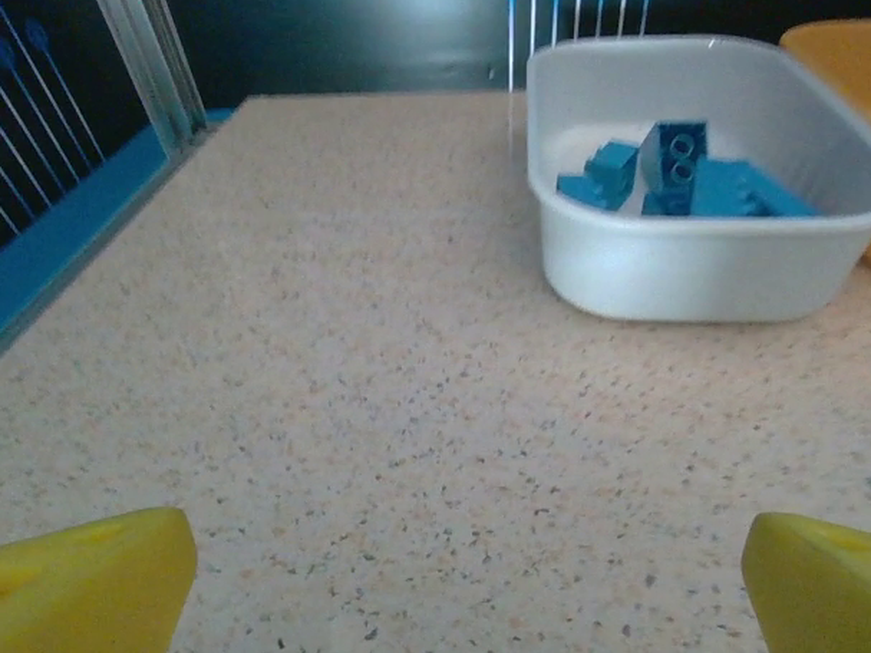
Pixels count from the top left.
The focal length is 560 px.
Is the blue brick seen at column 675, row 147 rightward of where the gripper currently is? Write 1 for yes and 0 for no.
1
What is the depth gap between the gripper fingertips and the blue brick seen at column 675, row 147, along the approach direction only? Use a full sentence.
In the gripper's forward direction, the gap from the tips to the blue brick seen at column 675, row 147 measures 29.7 cm.
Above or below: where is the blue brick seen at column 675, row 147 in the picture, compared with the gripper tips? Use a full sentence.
In the picture, the blue brick seen at column 675, row 147 is above the gripper tips.
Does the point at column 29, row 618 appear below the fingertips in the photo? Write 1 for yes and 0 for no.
1.
